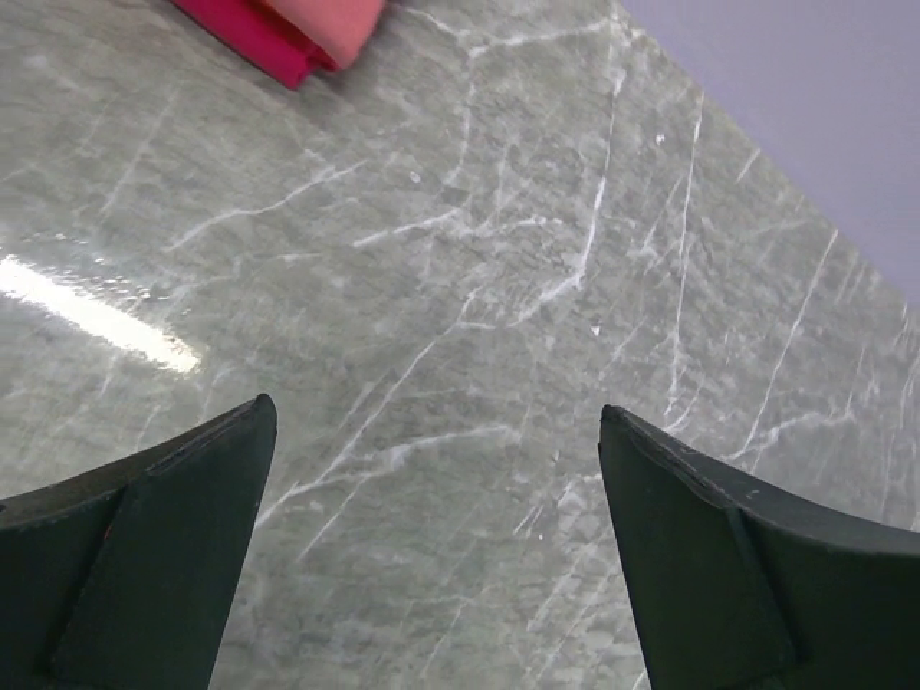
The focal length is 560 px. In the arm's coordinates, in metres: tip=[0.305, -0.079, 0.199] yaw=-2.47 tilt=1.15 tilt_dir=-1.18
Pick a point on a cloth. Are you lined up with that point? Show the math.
Cloth: pixel (260, 35)
Spot straight below the gripper: (270, 434)
Gap right in the image ~ -0.029 m
Gap up in the image ~ 0.214 m
Image right, in the arm's axes = (cos(yaw), sin(yaw)) = (cos(-2.47), sin(-2.47)) = (-0.783, -0.622)
Image up, in the arm's axes = (-sin(yaw), cos(yaw)) = (0.622, -0.783)
Move = gap right * image right + gap up * image up = -0.029 * (-0.783, -0.622) + 0.214 * (0.622, -0.783) = (0.156, -0.150) m
New position = tip + move = (0.305, -0.079) + (0.156, -0.150) = (0.461, -0.229) m
Length of the move = sqrt(0.156**2 + (-0.150)**2) = 0.216 m
Lined up (within 0.02 m)? 0.216 >= 0.02, so no
